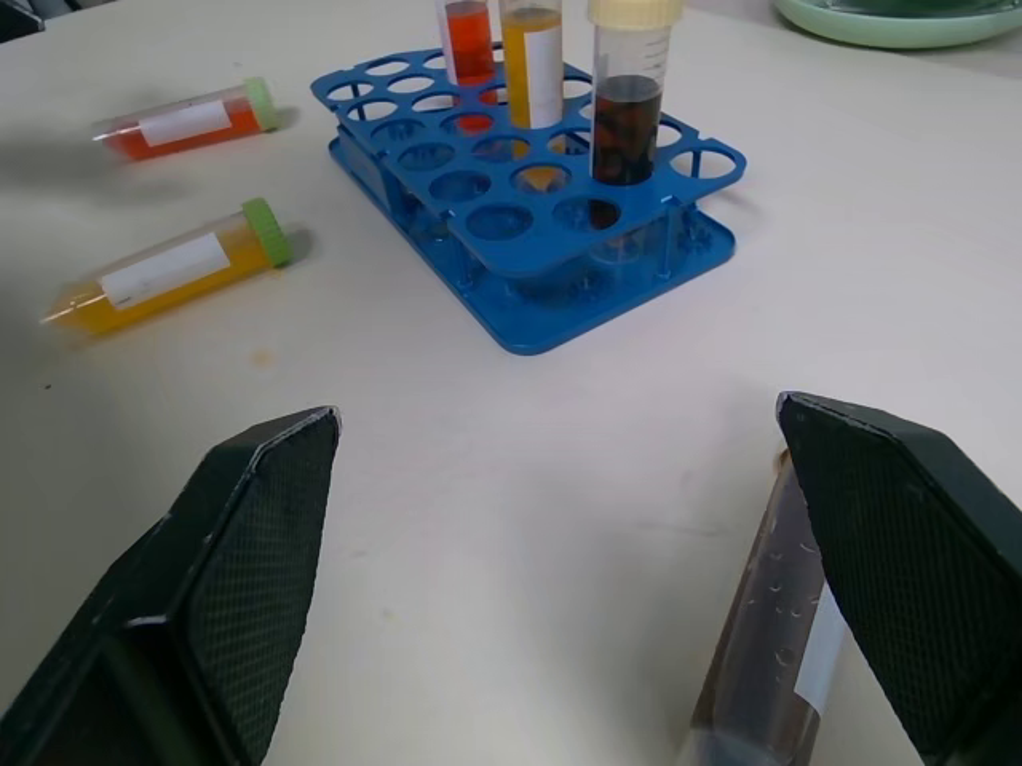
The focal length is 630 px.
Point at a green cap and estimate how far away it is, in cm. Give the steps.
Location: (257, 211)
Edges: (250, 199), (285, 264)
Span in pixels = sqrt((285 - 250)^2 + (264 - 199)^2) = 74 px
Real span ≈ 3.9 cm
Distance = focal length * real span / span in pixels = 630 * 3.9 / 74 = 33.2 cm
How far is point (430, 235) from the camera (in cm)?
32.8
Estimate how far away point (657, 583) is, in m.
0.19
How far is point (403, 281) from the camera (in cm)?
31.1
